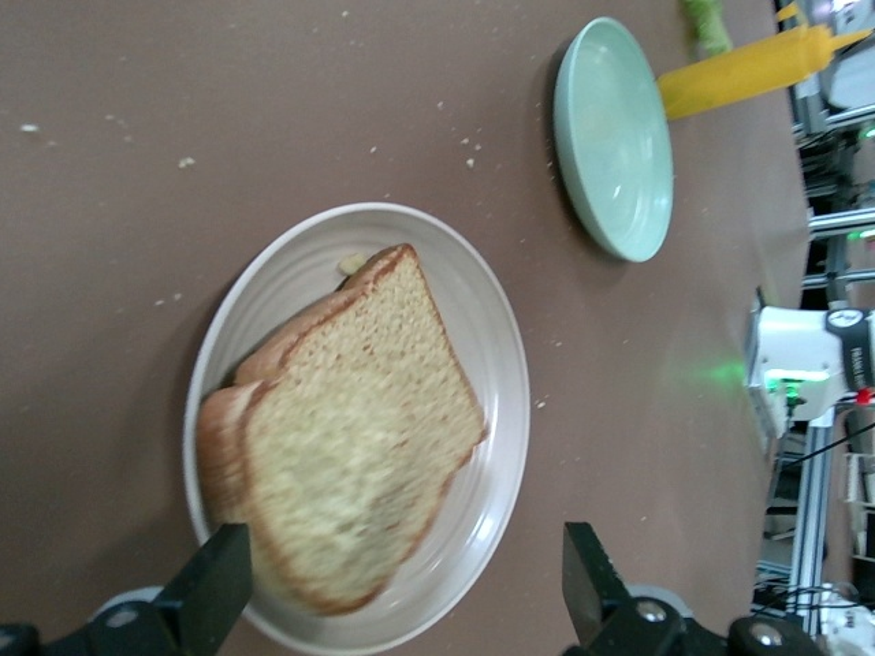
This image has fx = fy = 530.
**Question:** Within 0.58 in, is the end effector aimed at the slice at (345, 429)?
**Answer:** No.

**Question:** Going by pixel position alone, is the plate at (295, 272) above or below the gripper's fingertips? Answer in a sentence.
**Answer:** The plate at (295, 272) appears above the gripper's fingertips in the picture.

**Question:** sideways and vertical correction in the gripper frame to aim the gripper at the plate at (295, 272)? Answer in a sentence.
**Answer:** The alignment correction needed for the plate at (295, 272) in the gripper frame is 2.0 in left and 3.2 in up.

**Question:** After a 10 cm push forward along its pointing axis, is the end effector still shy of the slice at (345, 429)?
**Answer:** No.

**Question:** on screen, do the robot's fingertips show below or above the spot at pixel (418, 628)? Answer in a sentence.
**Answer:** In the picture, the robot's fingertips are above the spot at pixel (418, 628).

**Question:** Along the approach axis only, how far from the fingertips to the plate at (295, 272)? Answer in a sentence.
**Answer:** For the fingertips to be even with the plate at (295, 272), the arm must advance 2.4 in.

